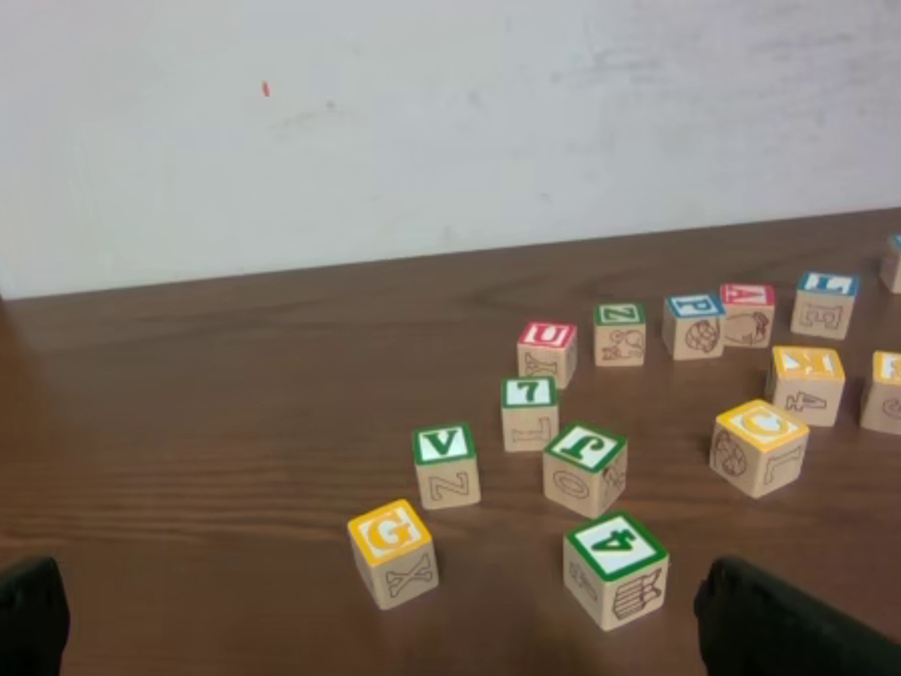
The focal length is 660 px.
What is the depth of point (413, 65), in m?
0.54
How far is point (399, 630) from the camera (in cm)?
28.1
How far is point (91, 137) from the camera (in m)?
0.60
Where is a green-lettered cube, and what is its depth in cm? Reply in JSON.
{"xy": [616, 554], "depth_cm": 25.9}
